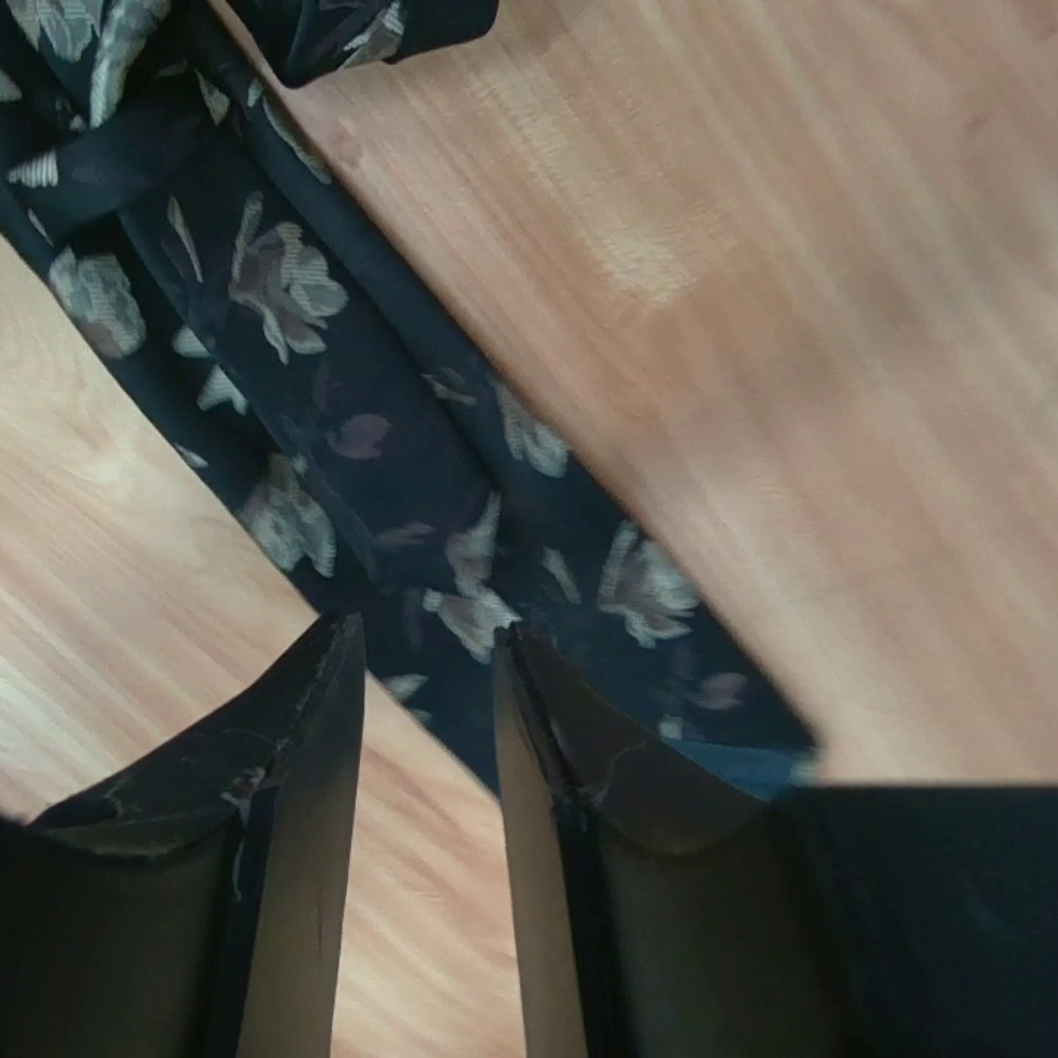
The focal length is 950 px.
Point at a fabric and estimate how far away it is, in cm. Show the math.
Position in the image: (412, 494)
Edges: (197, 472), (421, 283)
Size in the image = √((421 − 197)² + (472 − 283)²) = 293 px
True size ≈ 6.9 cm
Depth = focal length × true size / size in the image = 950 × 6.9 / 293 = 22.4 cm
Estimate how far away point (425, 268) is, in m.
0.20
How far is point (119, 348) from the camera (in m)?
0.21
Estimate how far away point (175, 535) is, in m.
0.23
